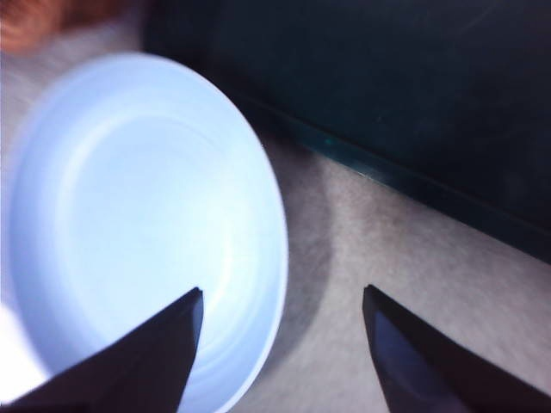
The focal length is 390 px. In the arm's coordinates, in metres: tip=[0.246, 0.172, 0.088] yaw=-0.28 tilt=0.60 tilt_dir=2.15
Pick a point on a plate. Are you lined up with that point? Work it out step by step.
Plate: at (130, 216)
Where the gripper would land if lowered vertically: (347, 271)
Gap right in the image: about -0.134 m
Gap up in the image: about 0.022 m
Image right, in the arm's axes = (cos(yaw), sin(yaw)) = (cos(-0.28), sin(-0.28)) = (0.961, -0.276)
Image up, in the arm's axes = (-sin(yaw), cos(yaw)) = (0.276, 0.961)
Move = gap right * image right + gap up * image up = -0.134 * (0.961, -0.276) + 0.022 * (0.276, 0.961) = (-0.123, 0.058) m
New position = tip + move = (0.246, 0.172) + (-0.123, 0.058) = (0.123, 0.230) m
Distance to move = sqrt((-0.123)^2 + 0.058^2) = 0.136 m
Lined up (within 0.02 m)? 0.136 >= 0.02, so no
